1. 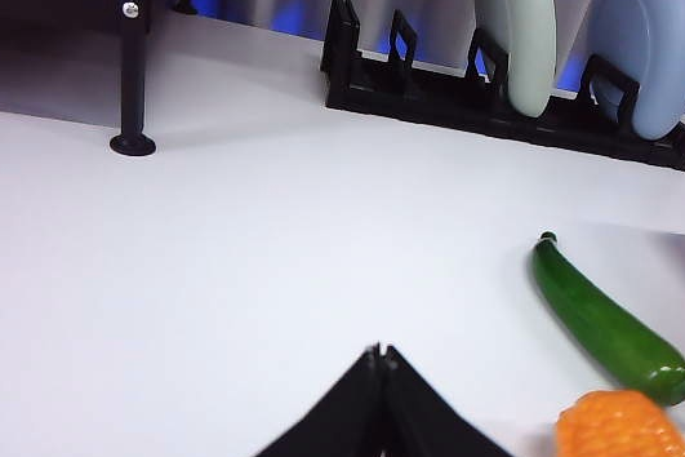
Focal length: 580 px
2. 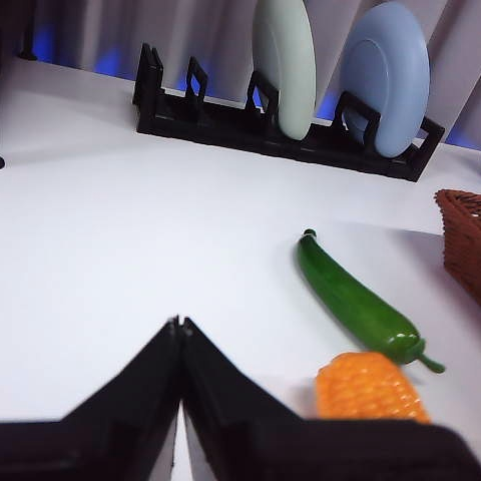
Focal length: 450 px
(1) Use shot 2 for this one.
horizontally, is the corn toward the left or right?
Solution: right
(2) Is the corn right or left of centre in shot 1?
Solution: right
